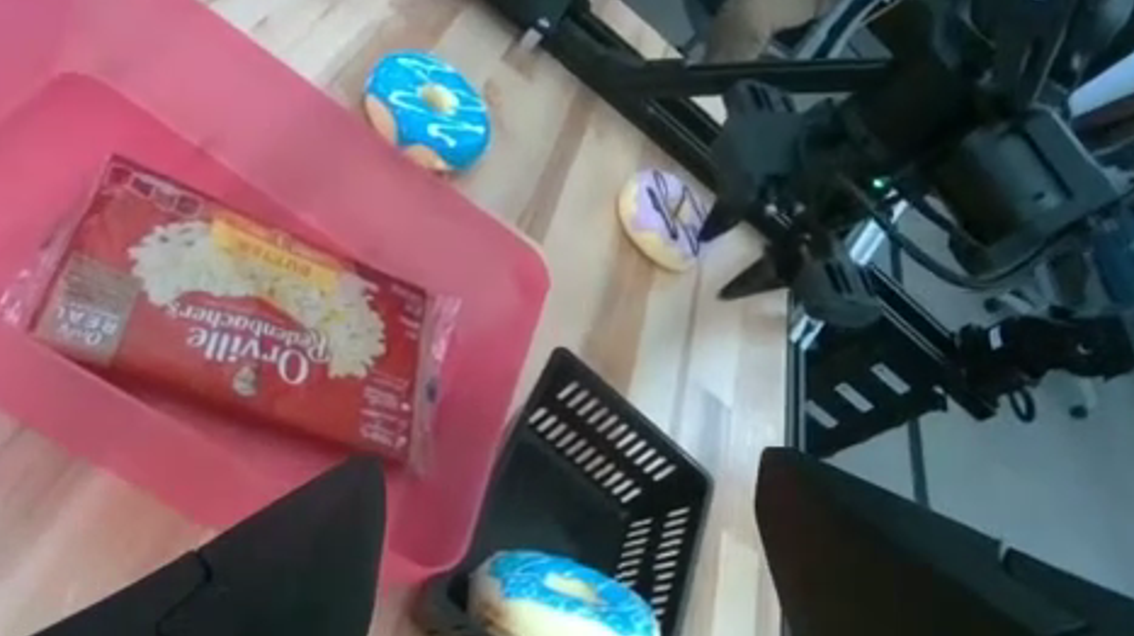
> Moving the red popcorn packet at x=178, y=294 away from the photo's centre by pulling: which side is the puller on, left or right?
Left
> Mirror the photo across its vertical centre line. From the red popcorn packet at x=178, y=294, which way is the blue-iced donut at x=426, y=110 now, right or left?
Left
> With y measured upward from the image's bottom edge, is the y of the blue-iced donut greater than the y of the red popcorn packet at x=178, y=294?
Yes
